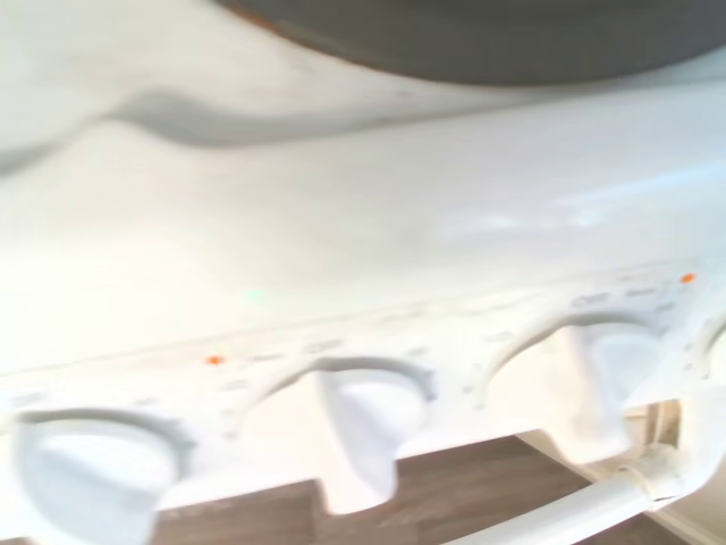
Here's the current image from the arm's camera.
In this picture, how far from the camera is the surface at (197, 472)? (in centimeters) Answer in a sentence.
The z-distance from the camera to the surface at (197, 472) is 19.6 centimeters.
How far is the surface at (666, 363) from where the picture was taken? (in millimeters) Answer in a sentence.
The surface at (666, 363) lies at roughly 215 millimeters from the camera.
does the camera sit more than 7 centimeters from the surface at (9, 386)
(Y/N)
Y
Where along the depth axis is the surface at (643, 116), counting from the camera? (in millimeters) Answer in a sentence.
The estimated depth of the surface at (643, 116) from the camera is 155 millimeters.
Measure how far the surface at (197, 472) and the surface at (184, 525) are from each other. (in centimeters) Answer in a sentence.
The segment joining the surface at (197, 472) and the surface at (184, 525) has a length of 90.0 centimeters.
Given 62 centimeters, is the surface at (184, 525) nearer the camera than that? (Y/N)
N
